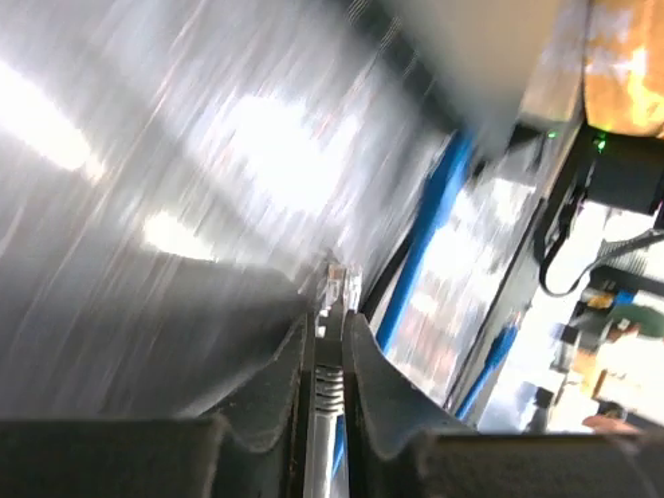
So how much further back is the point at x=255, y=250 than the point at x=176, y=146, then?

approx. 28 mm

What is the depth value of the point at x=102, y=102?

approx. 81 mm

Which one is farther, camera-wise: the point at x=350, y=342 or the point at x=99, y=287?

the point at x=350, y=342

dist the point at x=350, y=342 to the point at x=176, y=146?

approx. 58 mm

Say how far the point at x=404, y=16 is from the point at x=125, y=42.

approx. 52 mm

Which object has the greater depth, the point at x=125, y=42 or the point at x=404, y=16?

the point at x=404, y=16

